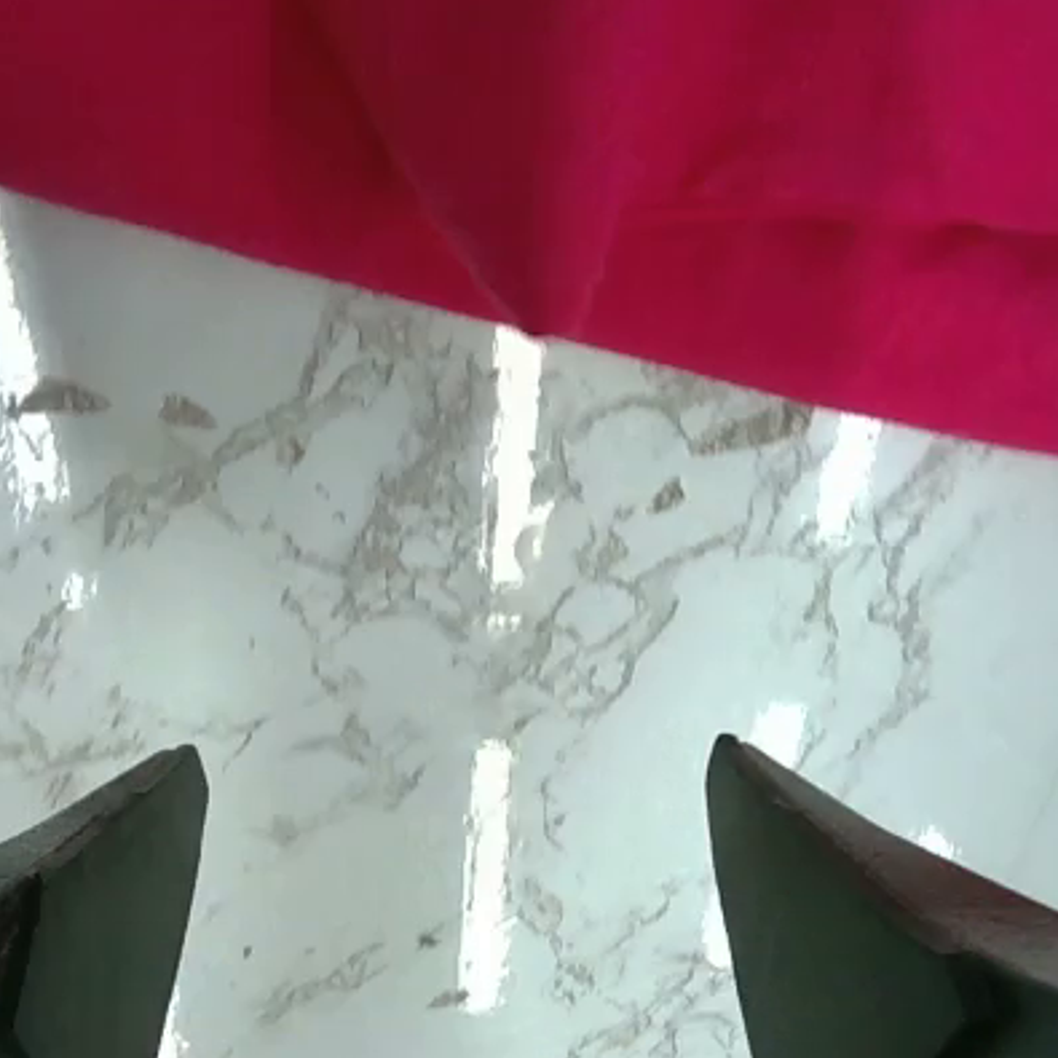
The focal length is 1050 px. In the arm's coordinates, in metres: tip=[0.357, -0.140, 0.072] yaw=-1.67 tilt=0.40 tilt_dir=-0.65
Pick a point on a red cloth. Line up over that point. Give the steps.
Red cloth: pixel (997, 215)
Spot straight below the gripper: (384, 572)
Gap right in the picture ≈ 0.106 m
Gap up in the picture ≈ 0.063 m
Picture right, in the arm's axes = (cos(yaw), sin(yaw)) = (cos(-1.67), sin(-1.67)) = (-0.099, -0.995)
Picture up, in the arm's axes = (-sin(yaw), cos(yaw)) = (0.995, -0.099)
Move = gap right × picture right + gap up × picture up = 0.106 × (-0.099, -0.995) + 0.063 × (0.995, -0.099) = (0.052, -0.112) m
New position = tip + move = (0.357, -0.140) + (0.052, -0.112) = (0.409, -0.252) m
Distance to move = √(0.052² + (-0.112)²) = 0.123 m
Lined up to begin with (within 0.02 m)? 0.123 ≥ 0.02, so no
